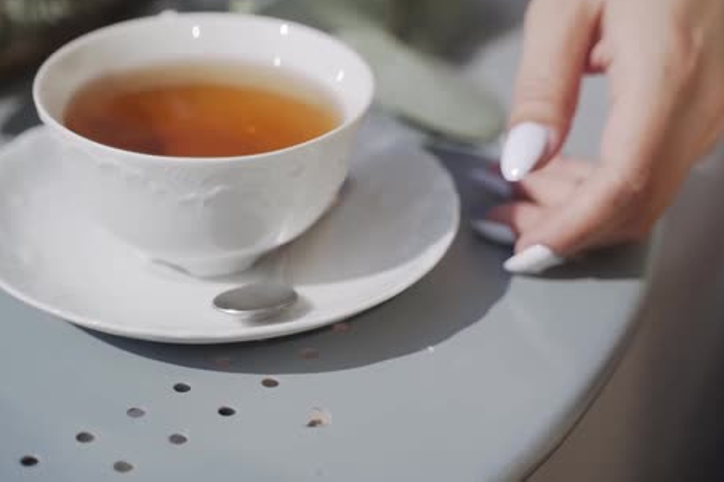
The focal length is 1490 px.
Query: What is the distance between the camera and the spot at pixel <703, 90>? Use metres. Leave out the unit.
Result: 0.460
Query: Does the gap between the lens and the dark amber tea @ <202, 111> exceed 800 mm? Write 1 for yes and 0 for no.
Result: 0
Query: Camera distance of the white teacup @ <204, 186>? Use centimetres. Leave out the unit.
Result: 41.3
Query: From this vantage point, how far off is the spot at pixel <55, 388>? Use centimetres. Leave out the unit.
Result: 40.9
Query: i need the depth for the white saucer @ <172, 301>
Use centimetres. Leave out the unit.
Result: 43.0
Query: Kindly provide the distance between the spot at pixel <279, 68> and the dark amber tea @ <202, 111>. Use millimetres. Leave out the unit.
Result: 32
